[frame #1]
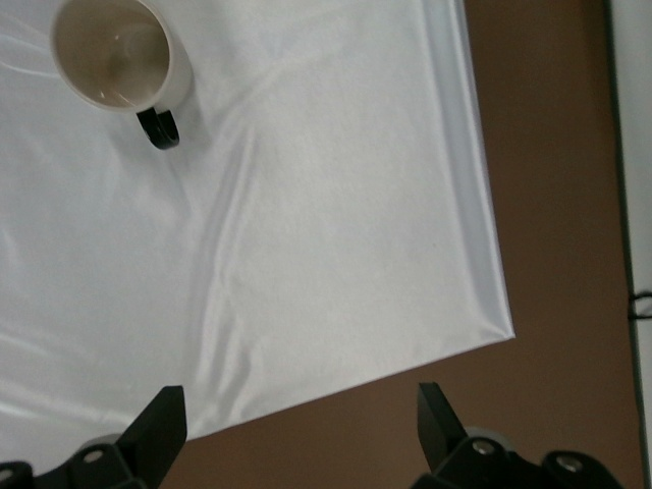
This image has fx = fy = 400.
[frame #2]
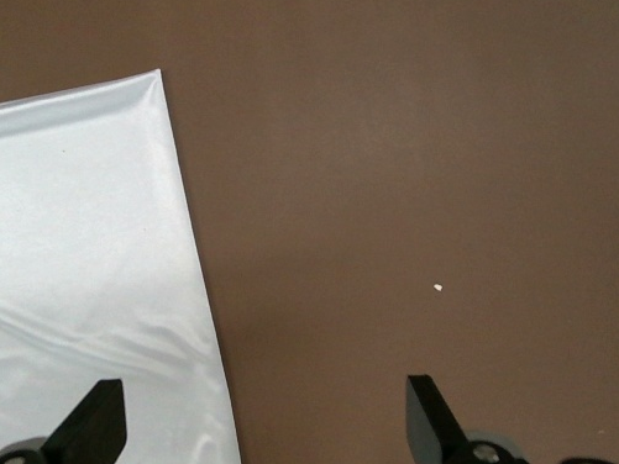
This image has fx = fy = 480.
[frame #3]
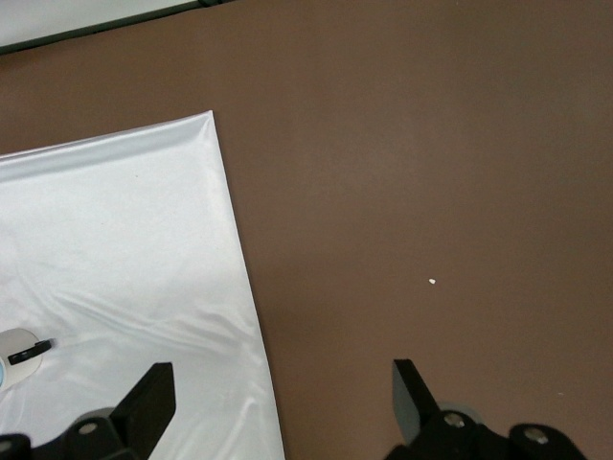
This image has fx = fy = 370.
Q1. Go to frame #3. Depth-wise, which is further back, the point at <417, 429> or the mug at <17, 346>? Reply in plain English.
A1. Probably the mug at <17, 346>.

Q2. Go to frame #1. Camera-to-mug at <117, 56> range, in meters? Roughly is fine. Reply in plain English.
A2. Around 0.38 meters.

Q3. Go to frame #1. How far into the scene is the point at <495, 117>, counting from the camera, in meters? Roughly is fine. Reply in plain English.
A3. The point at <495, 117> sits about 0.45 meters away.

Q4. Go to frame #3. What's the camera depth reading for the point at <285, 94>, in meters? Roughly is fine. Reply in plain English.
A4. The point at <285, 94> sits about 0.61 meters away.

